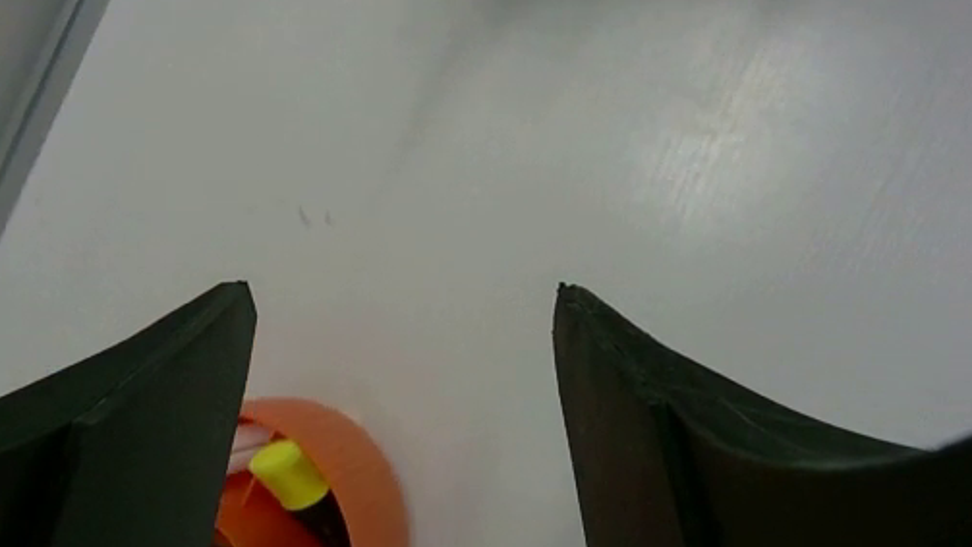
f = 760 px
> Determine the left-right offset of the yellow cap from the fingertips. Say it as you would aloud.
left six centimetres
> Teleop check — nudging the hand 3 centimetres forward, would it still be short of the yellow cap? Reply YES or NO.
YES
